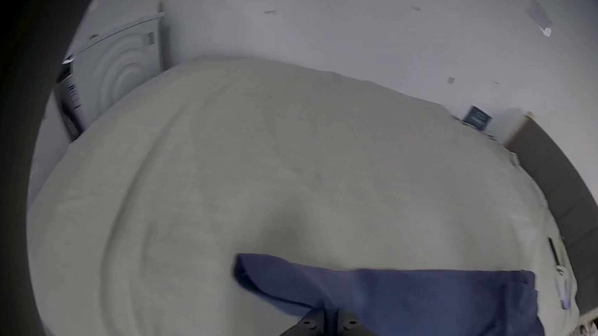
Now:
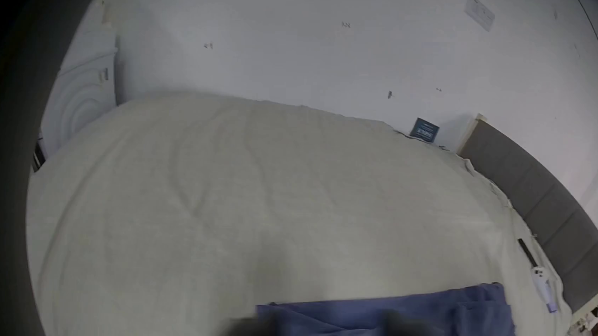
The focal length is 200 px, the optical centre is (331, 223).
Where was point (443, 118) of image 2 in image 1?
[495, 110]
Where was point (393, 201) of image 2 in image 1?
[462, 189]
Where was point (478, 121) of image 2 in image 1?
[527, 118]
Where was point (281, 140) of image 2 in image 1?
[365, 118]
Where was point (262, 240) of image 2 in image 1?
[378, 215]
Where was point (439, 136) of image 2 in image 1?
[490, 126]
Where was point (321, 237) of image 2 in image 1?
[419, 216]
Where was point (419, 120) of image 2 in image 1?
[473, 108]
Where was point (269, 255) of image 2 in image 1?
[386, 228]
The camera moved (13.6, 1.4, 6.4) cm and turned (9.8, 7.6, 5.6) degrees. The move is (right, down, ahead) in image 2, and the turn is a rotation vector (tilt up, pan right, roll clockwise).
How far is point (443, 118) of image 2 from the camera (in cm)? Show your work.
In image 1: (495, 110)
Lens distortion: too large to triangulate
Depth by eye: about 102.0 cm
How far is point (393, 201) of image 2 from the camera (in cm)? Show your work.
In image 1: (462, 189)
Lens distortion: too large to triangulate
Depth by eye: about 44.8 cm
